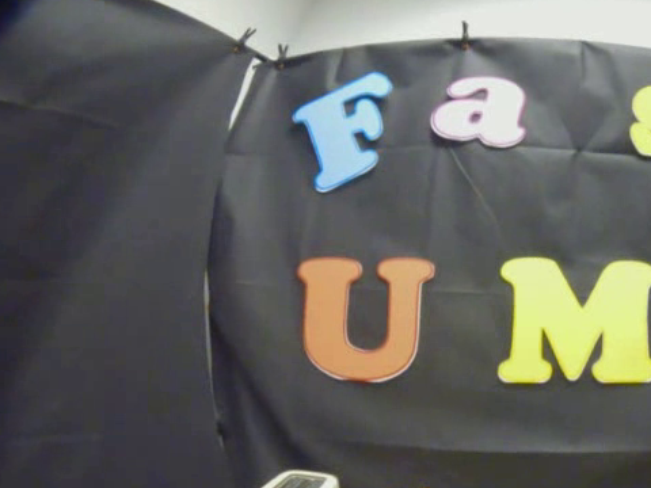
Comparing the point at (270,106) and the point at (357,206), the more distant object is the point at (270,106).
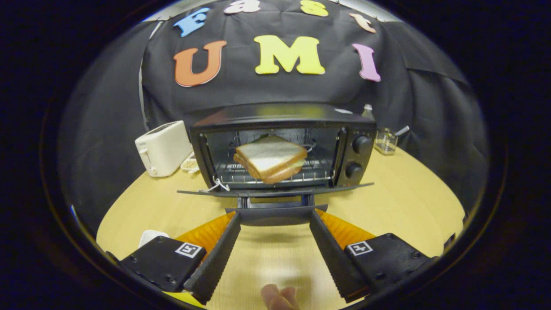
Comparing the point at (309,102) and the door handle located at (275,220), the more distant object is the point at (309,102).
